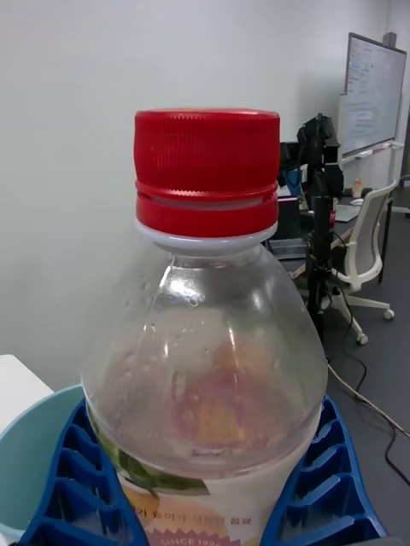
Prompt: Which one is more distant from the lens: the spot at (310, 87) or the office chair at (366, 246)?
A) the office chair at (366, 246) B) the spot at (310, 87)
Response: B

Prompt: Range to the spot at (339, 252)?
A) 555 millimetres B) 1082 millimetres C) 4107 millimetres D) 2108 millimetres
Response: D

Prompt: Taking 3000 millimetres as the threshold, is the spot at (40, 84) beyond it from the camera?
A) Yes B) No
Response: B

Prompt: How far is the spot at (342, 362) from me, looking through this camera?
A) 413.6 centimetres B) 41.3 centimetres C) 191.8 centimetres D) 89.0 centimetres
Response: C

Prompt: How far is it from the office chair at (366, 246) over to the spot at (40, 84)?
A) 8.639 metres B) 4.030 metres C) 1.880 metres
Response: C

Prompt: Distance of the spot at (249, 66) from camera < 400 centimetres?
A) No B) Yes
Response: B

